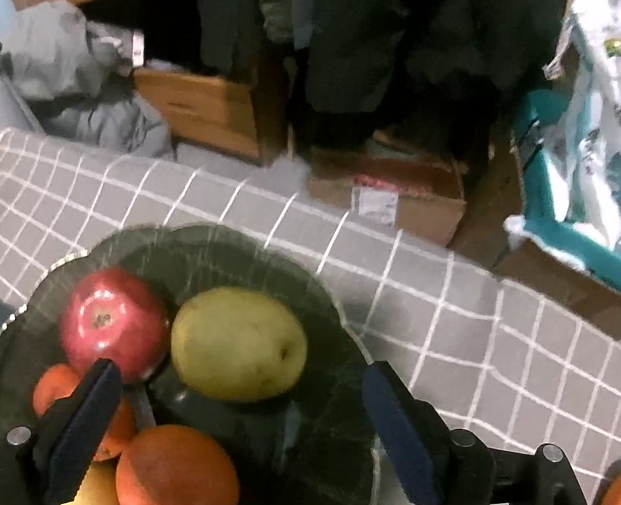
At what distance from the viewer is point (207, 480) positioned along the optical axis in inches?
5.04

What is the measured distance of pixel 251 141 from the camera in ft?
2.346

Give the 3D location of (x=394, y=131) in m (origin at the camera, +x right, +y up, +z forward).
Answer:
(0.185, 0.255, 0.702)

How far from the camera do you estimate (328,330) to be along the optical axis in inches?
7.14

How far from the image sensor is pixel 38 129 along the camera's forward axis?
38.3 centimetres

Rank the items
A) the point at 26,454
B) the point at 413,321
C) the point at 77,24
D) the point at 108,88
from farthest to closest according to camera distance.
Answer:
1. the point at 108,88
2. the point at 77,24
3. the point at 413,321
4. the point at 26,454

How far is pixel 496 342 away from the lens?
0.193m

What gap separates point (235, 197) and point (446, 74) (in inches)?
13.89

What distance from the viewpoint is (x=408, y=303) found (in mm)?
216

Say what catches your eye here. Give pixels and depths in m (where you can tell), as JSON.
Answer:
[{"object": "dark glass plate", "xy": [201, 232]}, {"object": "green-yellow pear", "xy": [238, 343], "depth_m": 0.162}, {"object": "teal box", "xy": [599, 224]}, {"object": "big orange", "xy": [178, 485], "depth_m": 0.121}]

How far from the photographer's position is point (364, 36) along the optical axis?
327 millimetres

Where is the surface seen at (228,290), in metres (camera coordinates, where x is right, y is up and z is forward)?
(-0.043, -0.020, 0.180)

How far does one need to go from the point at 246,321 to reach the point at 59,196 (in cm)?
24.7

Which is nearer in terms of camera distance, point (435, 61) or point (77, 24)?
point (435, 61)

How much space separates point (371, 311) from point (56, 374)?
0.201m

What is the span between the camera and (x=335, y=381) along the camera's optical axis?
0.199 m

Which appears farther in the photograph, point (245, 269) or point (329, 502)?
point (245, 269)

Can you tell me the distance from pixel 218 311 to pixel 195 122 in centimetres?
68.6
